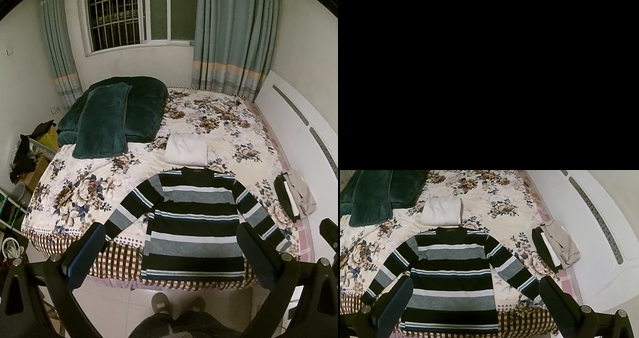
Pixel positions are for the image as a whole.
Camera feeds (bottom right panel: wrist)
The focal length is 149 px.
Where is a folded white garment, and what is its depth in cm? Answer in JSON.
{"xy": [443, 212], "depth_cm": 91.9}
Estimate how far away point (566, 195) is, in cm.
89.8
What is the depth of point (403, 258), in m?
0.74
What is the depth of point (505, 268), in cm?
75.3
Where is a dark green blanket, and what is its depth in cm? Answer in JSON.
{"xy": [384, 185], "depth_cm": 92.3}
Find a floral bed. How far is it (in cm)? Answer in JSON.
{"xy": [492, 199], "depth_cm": 107.1}
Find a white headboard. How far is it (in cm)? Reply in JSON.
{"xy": [587, 219], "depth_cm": 71.1}
